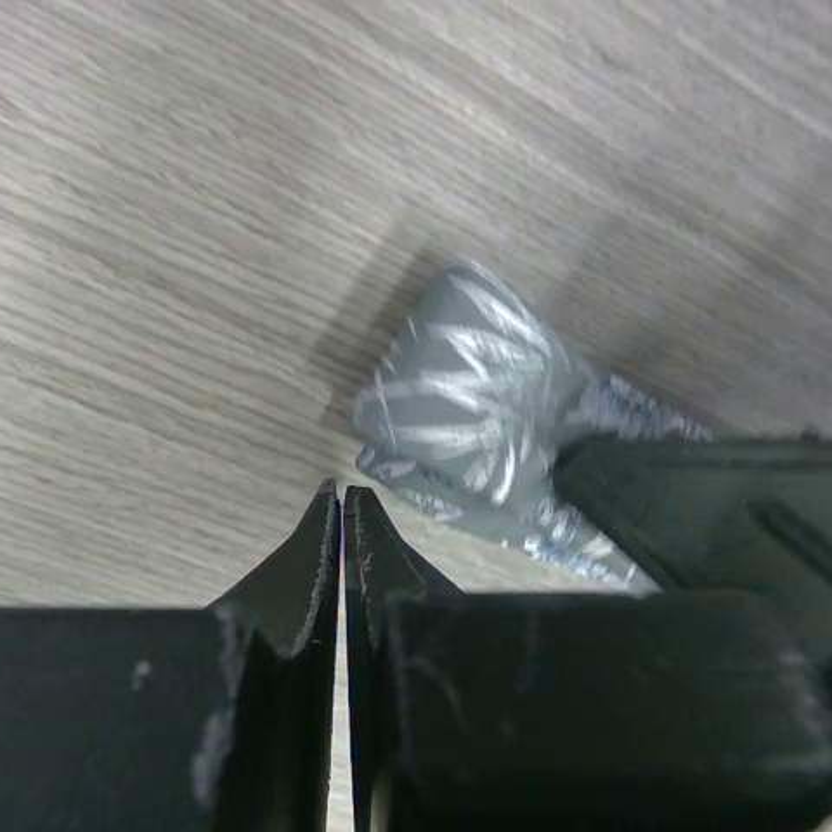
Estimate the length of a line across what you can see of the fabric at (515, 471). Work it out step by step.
Physical span ≈ 4.6 cm
Edges: (475, 532), (590, 361)
Apparent span = sqrt((590 - 475)^2 + (532 - 361)^2) = 206 px
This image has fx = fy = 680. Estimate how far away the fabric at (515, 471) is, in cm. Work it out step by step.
Distance = focal length * physical span / apparent span = 680 * 4.6 / 206 = 15.2 cm
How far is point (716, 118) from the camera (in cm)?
15.5
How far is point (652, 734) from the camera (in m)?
0.031
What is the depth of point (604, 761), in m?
0.030
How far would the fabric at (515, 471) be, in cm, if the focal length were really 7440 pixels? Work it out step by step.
Distance = focal length * physical span / apparent span = 7440 * 4.6 / 206 = 166.1 cm
